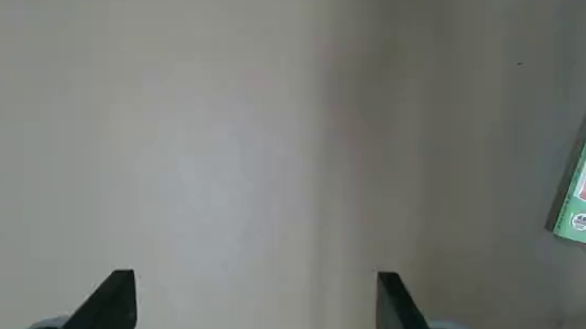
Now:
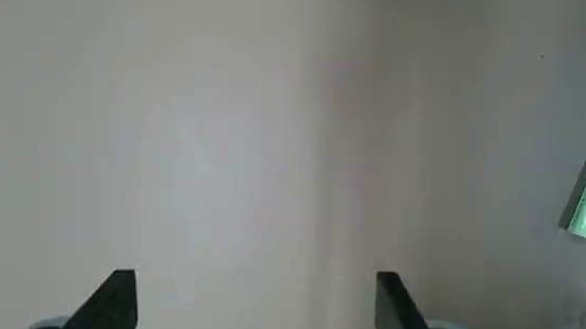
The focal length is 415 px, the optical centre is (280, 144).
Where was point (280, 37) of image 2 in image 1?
[263, 55]
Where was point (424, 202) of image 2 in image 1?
[411, 211]
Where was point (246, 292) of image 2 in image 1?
[240, 306]
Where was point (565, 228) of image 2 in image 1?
[551, 231]
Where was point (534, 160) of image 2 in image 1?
[516, 165]
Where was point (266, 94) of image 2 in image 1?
[252, 110]
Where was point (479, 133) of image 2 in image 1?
[461, 141]
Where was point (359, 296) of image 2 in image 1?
[352, 306]
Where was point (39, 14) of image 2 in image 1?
[31, 42]
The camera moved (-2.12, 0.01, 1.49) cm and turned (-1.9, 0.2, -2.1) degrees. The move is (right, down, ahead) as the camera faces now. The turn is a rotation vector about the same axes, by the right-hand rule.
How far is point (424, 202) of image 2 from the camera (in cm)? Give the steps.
Same point in image 1: (411, 211)
Lens distortion: small
With the camera's turn undone = (411, 211) rotated by (1.9, -0.2, 2.1) degrees = (406, 202)
Shift in x = 406 - 424 = -18 px
Pixels from centre = 406 - 280 = 126 px
Depth = (focal length * move right - pixels from centre * move ahead) / shift = (415 * (-2.12) - 126 * 1.49) / (-18) = (-879.8 - 187.74) / (-18) = -1067.54 / (-18) = 59.3 cm
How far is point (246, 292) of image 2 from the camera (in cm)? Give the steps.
Same point in image 1: (240, 306)
Lens distortion: small
With the camera's turn undone = (240, 306) rotated by (1.9, -0.2, 2.1) degrees = (233, 289)
Shift in x = 233 - 246 = -13 px
Pixels from centre = 233 - 280 = -47 px
Depth = (focal length * move right - pixels from centre * move ahead) / shift = (415 * (-2.12) - (-47) * 1.49) / (-13) = (-879.8 - (-70.03)) / (-13) = -809.77 / (-13) = 62.3 cm
